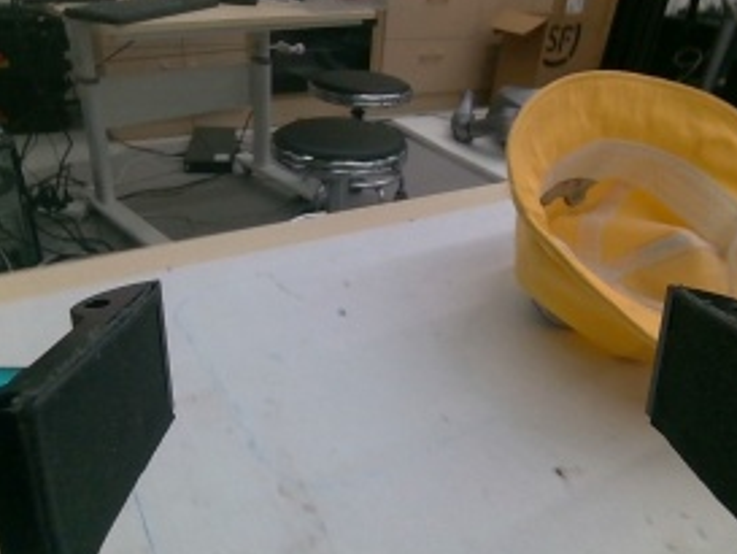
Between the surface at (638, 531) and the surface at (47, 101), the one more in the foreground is the surface at (638, 531).
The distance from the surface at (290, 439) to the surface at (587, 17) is 3.114 m.
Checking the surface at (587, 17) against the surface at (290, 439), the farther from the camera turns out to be the surface at (587, 17).
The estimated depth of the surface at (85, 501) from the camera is 0.067 m.
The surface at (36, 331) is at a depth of 0.323 m.
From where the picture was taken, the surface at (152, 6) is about 1.294 m away.
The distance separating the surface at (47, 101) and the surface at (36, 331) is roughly 2.452 m.
